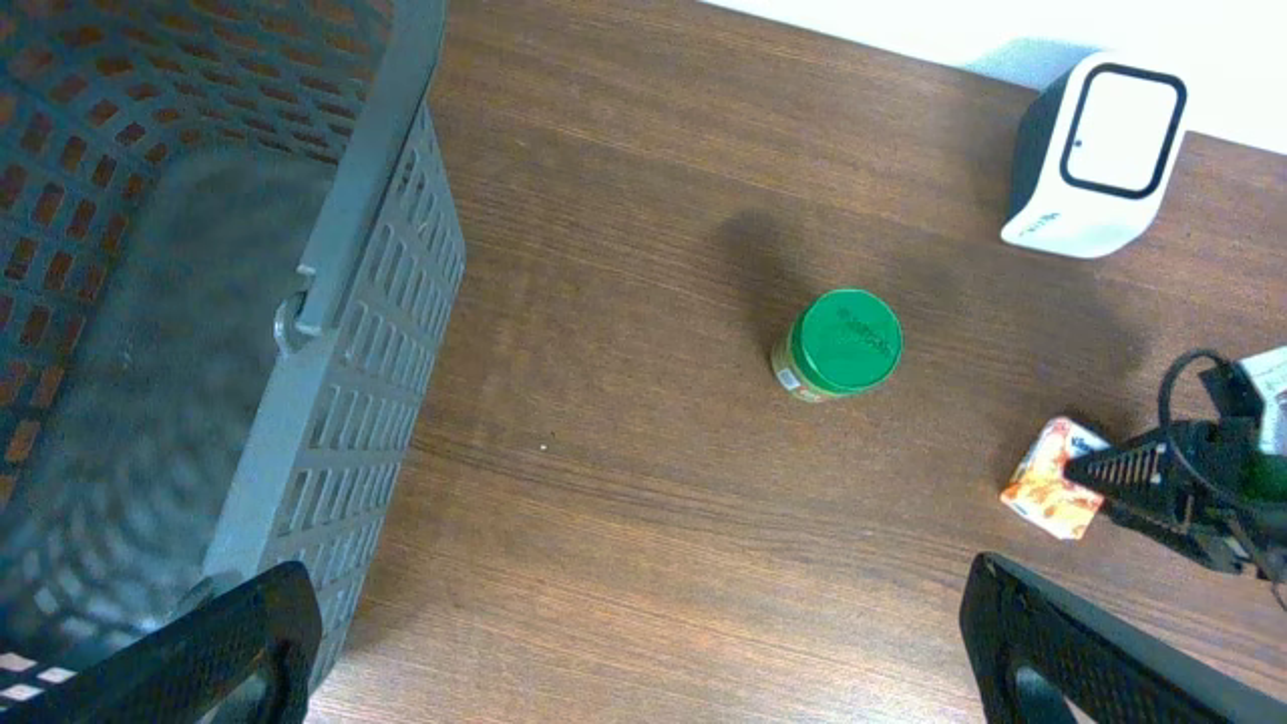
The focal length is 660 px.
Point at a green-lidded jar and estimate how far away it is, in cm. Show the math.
Position in the image: (837, 352)
Edges: (802, 313), (875, 385)
Apparent span = sqrt((875 - 802)**2 + (385 - 313)**2) = 103 px
Physical span ~ 6.5 cm
Distance = focal length * physical span / apparent span = 660 * 6.5 / 103 = 41.7 cm
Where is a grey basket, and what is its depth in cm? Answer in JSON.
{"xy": [234, 260], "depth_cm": 48.2}
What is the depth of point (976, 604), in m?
0.091
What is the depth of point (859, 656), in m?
0.470
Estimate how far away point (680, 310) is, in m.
0.506
